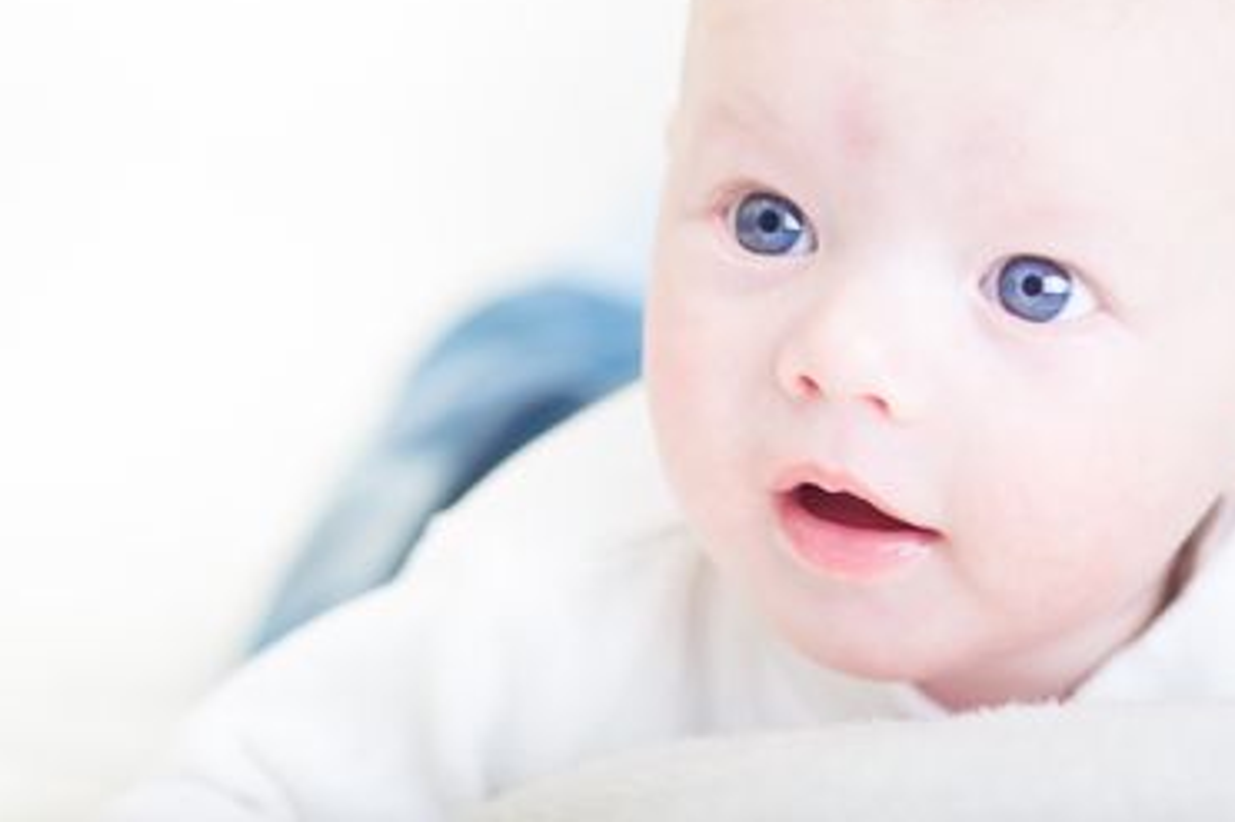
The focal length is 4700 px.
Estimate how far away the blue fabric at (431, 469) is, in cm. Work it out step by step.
Edges: (255, 635), (641, 317)
Physical span ≈ 10.5 cm
Apparent span = √((641 − 255)² + (635 − 317)²) = 500 px
Distance from the camera = focal length × physical span / apparent span = 4700 × 10.5 / 500 = 98.7 cm
